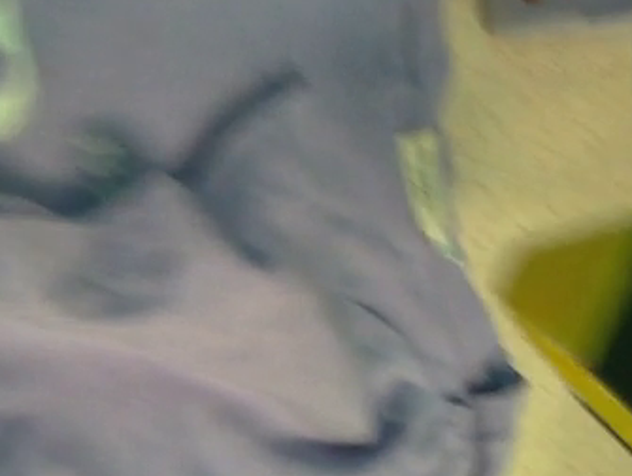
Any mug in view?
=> nope
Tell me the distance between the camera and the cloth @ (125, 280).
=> about 19.9 centimeters
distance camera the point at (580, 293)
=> about 16.7 centimeters
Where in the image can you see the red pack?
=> no red pack in view
